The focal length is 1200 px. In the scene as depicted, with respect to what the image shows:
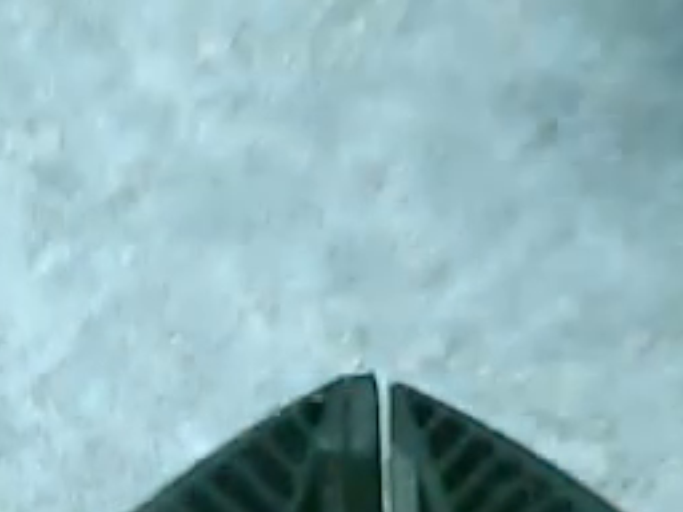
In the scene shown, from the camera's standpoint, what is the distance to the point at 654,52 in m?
0.18

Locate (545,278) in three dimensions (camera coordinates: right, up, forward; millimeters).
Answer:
(33, -4, 194)

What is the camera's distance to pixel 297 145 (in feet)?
0.64

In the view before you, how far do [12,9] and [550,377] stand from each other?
106mm

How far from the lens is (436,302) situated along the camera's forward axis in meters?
0.20

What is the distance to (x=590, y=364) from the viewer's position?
196 millimetres

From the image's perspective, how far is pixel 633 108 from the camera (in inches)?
7.23

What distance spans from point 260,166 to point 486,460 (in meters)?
0.09

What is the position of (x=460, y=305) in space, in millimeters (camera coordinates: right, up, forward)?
(20, -8, 198)

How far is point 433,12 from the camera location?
0.19m

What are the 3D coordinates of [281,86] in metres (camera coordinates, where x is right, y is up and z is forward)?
(-0.010, 0.027, 0.194)

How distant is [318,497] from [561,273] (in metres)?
0.09

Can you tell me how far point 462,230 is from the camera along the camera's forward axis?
0.637 ft

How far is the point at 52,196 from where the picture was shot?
206mm

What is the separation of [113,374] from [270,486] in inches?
3.99

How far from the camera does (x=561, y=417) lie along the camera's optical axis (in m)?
0.20

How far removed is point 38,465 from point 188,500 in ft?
0.38

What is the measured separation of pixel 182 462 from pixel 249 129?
2.40 inches
